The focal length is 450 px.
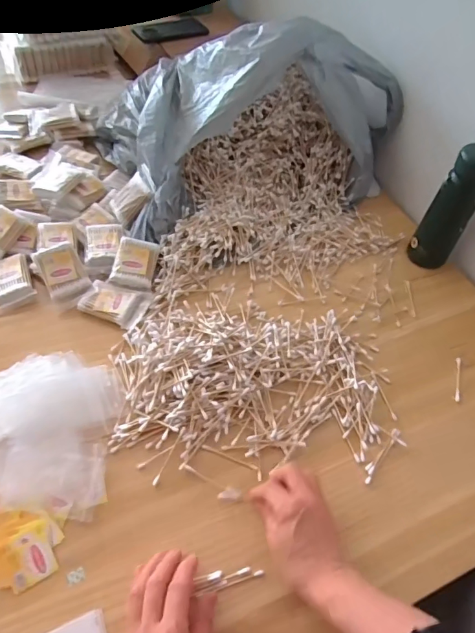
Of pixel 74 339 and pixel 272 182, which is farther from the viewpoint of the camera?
pixel 272 182

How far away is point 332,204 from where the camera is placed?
0.74 m

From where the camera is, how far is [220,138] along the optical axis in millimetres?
761

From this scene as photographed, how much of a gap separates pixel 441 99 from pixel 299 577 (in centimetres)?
65.1

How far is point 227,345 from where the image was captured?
55.1cm

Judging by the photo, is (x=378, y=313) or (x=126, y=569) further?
(x=378, y=313)

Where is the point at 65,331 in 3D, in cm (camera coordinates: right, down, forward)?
(-23.6, 2.0, 61.8)

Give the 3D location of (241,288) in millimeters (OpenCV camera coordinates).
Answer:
(5, -40, 647)

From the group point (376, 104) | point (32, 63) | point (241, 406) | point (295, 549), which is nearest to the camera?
point (295, 549)

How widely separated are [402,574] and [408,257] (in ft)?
1.43

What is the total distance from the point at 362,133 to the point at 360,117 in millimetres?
25

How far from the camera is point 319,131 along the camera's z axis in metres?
0.78

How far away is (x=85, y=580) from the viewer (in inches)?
17.33

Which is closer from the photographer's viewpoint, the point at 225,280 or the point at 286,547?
the point at 286,547

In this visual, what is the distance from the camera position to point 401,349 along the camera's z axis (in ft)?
1.95

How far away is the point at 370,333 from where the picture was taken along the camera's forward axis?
0.61m

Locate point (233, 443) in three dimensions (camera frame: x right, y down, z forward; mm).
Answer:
(-4, 144, 511)

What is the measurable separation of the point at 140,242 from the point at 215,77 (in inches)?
11.63

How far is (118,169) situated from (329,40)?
1.289ft

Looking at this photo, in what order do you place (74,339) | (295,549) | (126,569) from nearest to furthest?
(295,549) < (126,569) < (74,339)

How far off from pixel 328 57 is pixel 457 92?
0.20 metres

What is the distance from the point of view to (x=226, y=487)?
48.9 cm

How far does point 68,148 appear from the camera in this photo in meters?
0.79
